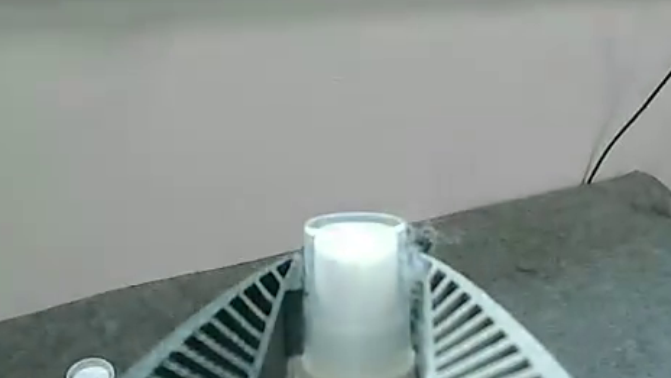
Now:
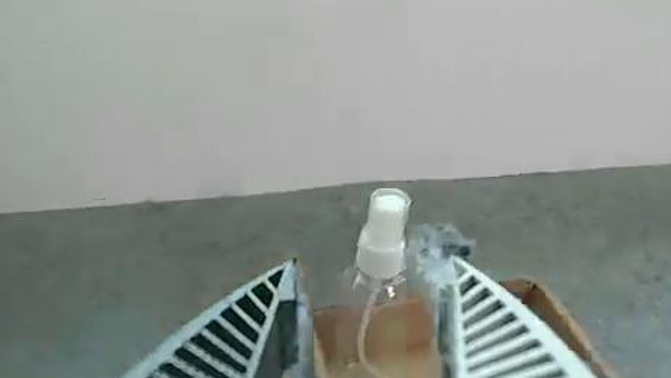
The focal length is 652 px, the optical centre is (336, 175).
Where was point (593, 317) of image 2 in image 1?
out of view
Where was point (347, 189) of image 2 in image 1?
[106, 298]
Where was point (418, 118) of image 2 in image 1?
[179, 209]
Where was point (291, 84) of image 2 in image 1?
[17, 194]
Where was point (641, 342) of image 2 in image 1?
out of view
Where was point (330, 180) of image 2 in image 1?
[85, 290]
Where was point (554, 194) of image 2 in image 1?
hidden
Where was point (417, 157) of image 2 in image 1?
[184, 249]
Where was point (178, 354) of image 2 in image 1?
on the gripper
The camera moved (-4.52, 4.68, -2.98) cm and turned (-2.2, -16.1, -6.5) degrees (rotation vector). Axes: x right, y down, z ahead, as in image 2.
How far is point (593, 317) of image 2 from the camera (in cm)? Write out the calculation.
In image 1: out of view, so can't triangulate
Depth ≈ 43.0 cm
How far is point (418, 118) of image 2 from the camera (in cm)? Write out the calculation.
In image 1: (179, 209)
Lens distortion: small
Corrected for the turn = (179, 209) rotated by (2.2, 16.1, 6.5) degrees = (364, 176)
Shift in y = 176 − 118 = 58 px
Pixels from centre = 176 − 175 = 1 px
Depth = (focal length × move down − pixels from centre × move ahead) / shift = (652 × 4.68 − 1 × (-2.98)) / 58 = (3051.36 − (-2.98)) / 58 = 3054.34 / 58 = 52.7 cm
